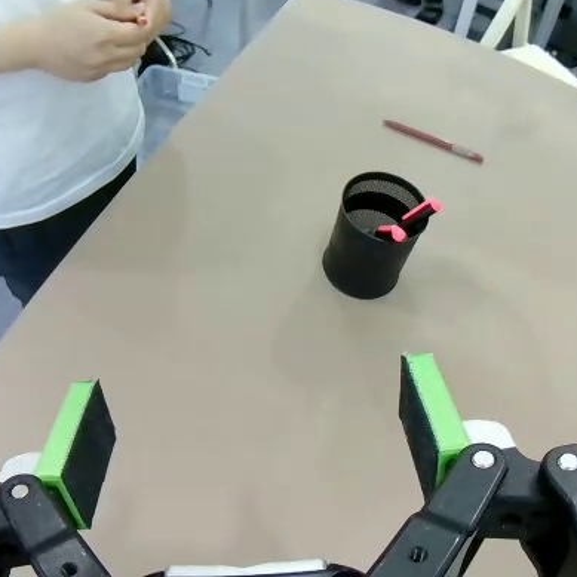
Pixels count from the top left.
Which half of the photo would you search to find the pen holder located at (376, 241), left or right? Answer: right
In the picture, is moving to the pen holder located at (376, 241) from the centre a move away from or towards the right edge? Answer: towards
